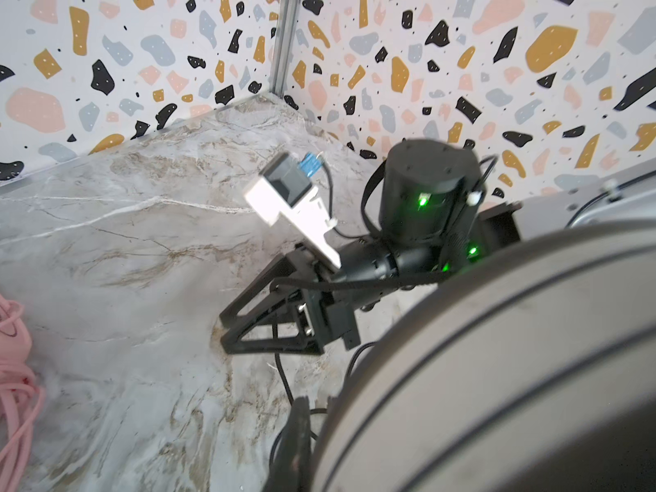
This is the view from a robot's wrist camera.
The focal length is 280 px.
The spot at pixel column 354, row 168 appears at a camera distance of 24.7 inches.
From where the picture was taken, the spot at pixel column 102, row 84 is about 16.2 inches away.
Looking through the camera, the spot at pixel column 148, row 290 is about 13.1 inches away.
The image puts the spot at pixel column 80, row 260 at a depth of 12.9 inches.
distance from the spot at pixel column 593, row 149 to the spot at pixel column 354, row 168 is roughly 17.3 inches
